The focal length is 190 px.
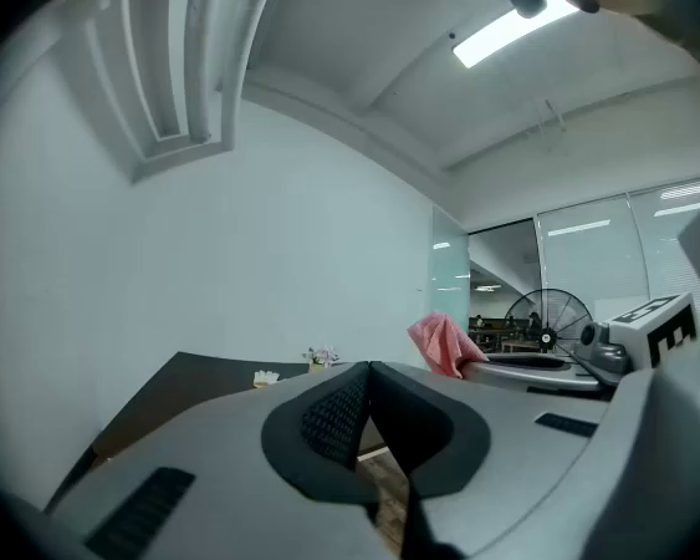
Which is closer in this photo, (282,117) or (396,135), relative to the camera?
(282,117)

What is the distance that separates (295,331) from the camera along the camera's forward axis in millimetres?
1210

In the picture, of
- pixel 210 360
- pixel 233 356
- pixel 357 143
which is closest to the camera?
pixel 210 360

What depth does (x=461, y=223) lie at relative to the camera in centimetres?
262.5

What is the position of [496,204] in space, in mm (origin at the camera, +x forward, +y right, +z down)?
(2167, 2147, -1117)

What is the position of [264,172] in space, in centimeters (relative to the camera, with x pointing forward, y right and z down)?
(118.3, -62.5, -75.6)

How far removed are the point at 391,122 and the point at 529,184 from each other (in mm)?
2181

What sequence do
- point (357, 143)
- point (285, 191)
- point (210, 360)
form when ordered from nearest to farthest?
1. point (210, 360)
2. point (285, 191)
3. point (357, 143)

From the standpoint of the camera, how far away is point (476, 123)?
6.189 feet

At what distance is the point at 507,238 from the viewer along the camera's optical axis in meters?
2.45

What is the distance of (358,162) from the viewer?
1.64 m

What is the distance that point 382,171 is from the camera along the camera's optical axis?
1.80 metres

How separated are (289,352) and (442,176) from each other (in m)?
3.34

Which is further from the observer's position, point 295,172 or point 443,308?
point 443,308

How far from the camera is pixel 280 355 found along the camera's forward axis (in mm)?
1137

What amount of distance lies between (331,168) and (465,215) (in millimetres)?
2300

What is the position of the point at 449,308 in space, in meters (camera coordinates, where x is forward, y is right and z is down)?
(2.059, 1.189, 0.347)

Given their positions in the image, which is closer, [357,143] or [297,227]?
[297,227]

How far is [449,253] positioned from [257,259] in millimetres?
2153

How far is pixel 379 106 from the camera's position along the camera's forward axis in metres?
1.99

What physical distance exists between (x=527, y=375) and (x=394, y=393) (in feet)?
0.32

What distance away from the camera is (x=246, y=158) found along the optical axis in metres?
1.12

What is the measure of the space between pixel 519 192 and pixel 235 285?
3396 millimetres
